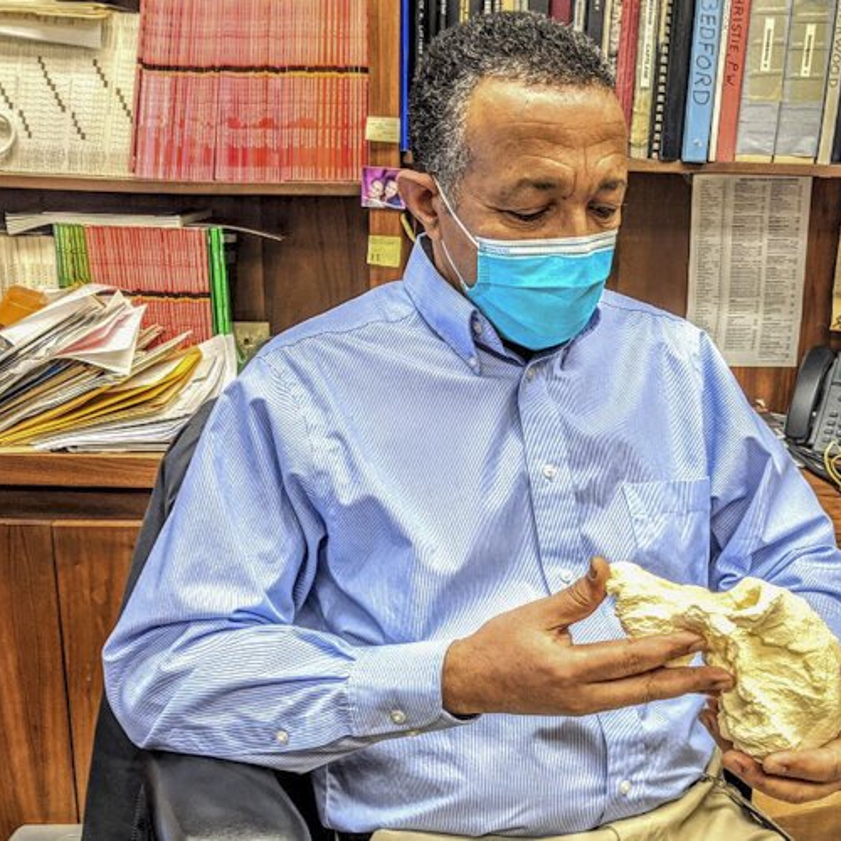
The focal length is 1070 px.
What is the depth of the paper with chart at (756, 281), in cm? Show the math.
Edge pixels: (751, 175), (744, 367)
Real span ≈ 37.4 cm
Span in the image = √((751 - 744)² + (367 - 175)²) = 192 px
Distance = focal length × real span / span in the image = 1070 × 37.4 / 192 = 208.4 cm
